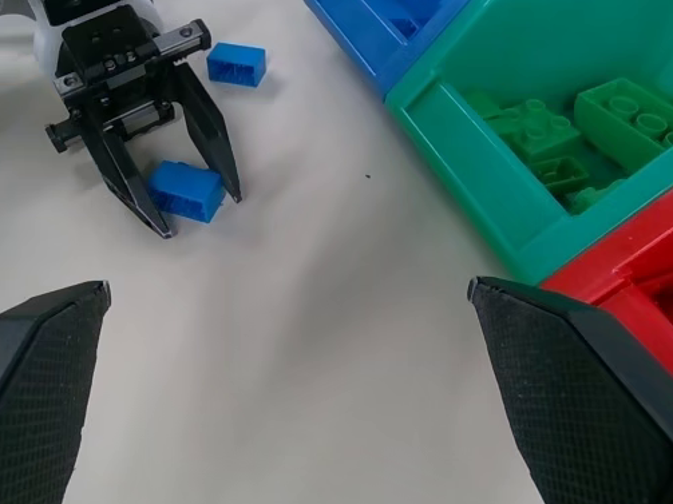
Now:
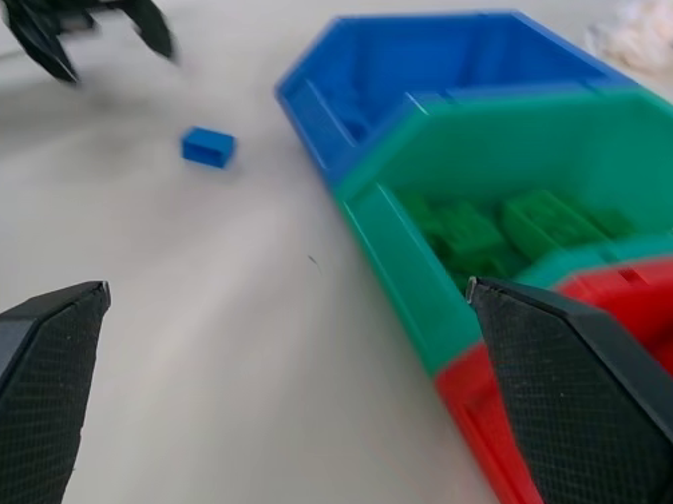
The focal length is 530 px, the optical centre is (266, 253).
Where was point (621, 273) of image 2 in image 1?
out of view
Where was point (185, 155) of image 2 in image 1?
[212, 77]
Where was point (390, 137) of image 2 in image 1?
[451, 28]
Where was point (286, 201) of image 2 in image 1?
[330, 115]
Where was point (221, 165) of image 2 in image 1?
[254, 83]
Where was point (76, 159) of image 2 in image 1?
hidden
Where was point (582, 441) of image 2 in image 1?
on the gripper
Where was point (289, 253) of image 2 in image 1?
[342, 172]
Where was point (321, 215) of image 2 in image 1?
[370, 128]
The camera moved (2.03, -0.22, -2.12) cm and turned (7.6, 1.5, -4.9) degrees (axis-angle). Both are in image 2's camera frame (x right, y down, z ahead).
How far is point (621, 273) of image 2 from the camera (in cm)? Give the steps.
Match in image 1: out of view, so can't triangulate
Estimated depth ≈ 17.6 cm
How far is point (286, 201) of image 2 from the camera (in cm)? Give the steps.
Match in image 1: (330, 115)
Lens distortion: small
Corrected for the turn = (330, 115) rotated by (-7.6, -1.5, 4.9) degrees = (323, 193)
Parallax in x = 323 - 286 = 37 px
Pixels from centre = 323 - 266 = 57 px
Depth = (focal length × move right - pixels from centre × move ahead) / parallax = (530 × 2.03 - 57 × (-2.12)) / 37 = (1075.9 - (-120.84)) / 37 = 1196.74 / 37 = 32.3 cm
